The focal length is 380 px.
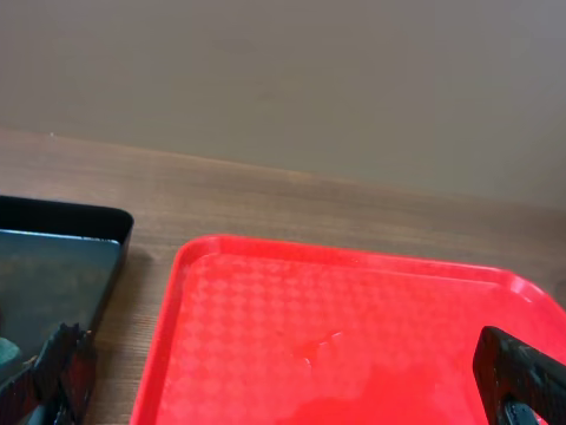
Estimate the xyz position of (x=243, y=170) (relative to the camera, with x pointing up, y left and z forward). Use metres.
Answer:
(0.064, 0.061, 0.589)

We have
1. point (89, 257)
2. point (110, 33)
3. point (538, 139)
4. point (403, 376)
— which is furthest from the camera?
point (538, 139)

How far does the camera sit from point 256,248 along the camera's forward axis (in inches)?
15.85

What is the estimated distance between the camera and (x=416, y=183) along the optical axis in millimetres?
651

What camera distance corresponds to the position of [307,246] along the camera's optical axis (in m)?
0.412

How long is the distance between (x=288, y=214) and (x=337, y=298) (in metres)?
0.160

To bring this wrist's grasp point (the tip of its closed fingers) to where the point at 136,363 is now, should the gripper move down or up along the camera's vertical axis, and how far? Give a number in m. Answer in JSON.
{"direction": "down", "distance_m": 0.073}

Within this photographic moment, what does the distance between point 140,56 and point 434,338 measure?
0.504 metres

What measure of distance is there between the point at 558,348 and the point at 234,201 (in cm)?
38.9

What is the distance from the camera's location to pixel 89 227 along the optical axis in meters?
0.363

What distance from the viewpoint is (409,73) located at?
21.93 inches

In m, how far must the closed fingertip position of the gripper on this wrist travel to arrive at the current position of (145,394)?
0.187

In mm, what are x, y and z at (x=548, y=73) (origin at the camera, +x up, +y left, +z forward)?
(208, -399, 569)

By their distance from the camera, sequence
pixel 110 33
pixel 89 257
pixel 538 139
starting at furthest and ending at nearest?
1. pixel 538 139
2. pixel 110 33
3. pixel 89 257

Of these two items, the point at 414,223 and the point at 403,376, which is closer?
the point at 403,376

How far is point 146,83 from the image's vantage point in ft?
1.791

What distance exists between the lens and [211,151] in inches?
23.72

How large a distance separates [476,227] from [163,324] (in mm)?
481

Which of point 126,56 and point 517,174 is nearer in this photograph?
point 126,56

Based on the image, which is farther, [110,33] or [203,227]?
[110,33]

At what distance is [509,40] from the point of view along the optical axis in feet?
1.774

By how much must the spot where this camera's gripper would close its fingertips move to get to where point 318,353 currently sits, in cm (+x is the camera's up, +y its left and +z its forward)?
(-8.0, -3.0, 21.5)

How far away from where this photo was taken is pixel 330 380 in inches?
11.36

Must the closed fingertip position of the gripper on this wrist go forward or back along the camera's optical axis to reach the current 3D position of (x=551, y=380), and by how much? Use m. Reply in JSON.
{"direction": "back", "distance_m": 0.027}

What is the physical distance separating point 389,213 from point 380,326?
24.2cm

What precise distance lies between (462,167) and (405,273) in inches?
12.06

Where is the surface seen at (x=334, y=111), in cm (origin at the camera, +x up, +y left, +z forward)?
(15.2, -7.7, 58.0)
